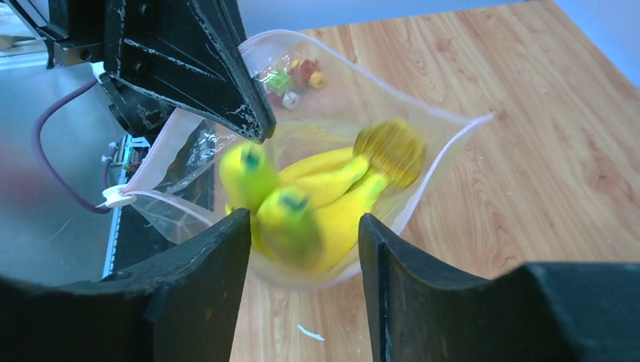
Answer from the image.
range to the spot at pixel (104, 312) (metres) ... 0.049
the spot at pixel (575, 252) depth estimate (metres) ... 0.399
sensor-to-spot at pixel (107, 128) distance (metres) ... 0.529
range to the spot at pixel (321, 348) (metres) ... 0.356
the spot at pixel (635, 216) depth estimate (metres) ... 0.421
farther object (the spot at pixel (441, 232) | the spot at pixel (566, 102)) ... spot at pixel (566, 102)
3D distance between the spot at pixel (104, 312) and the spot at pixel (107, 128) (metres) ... 0.582
